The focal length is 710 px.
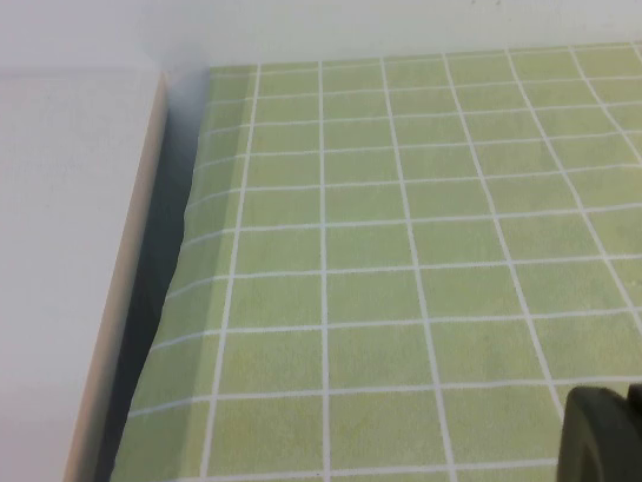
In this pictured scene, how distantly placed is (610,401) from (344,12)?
1.696ft

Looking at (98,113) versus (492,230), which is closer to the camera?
(492,230)

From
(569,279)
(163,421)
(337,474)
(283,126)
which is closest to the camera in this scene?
(337,474)

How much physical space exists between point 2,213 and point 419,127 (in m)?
0.280

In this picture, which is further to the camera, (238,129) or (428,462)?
(238,129)

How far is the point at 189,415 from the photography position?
0.315 meters

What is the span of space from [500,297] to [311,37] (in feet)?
1.034

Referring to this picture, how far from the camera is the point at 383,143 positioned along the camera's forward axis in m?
0.491

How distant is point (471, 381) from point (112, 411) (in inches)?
7.14

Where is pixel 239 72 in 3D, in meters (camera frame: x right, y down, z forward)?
(-0.067, -0.139, 0.595)

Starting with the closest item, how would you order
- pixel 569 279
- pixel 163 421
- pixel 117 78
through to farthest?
1. pixel 163 421
2. pixel 569 279
3. pixel 117 78

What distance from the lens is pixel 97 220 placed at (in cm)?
43.9

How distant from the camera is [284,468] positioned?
291 millimetres

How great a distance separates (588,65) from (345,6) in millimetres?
197

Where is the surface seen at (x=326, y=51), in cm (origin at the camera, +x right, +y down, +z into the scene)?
(0.5, -15.7, 59.5)

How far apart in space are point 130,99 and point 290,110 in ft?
0.425

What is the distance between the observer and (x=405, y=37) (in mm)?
589

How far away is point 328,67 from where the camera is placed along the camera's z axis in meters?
0.592

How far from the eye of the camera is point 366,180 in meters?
0.455

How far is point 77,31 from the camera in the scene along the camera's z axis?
58.0 cm

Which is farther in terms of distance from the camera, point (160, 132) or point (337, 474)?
point (160, 132)

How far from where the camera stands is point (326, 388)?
0.322 meters

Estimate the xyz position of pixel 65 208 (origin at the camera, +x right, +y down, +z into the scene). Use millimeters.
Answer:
(-159, -20, 451)
